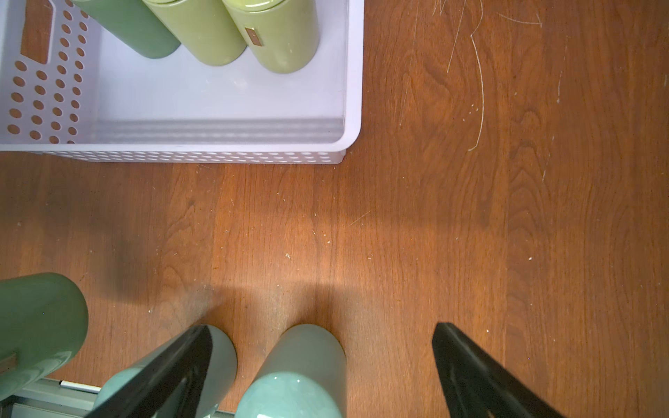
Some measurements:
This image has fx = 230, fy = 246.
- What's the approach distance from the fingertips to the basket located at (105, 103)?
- ~240 millimeters.
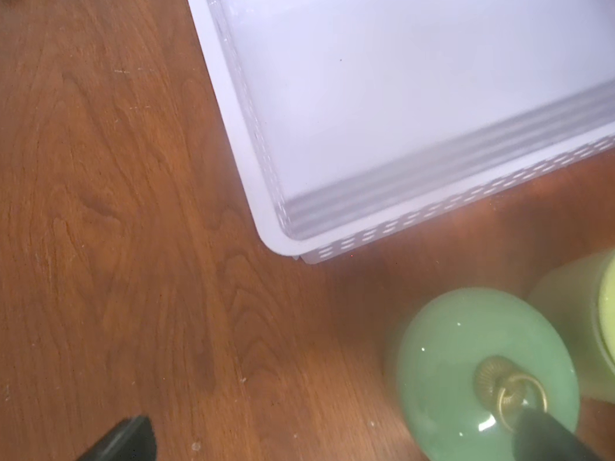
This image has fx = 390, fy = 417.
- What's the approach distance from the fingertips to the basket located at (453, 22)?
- ~294 millimeters.
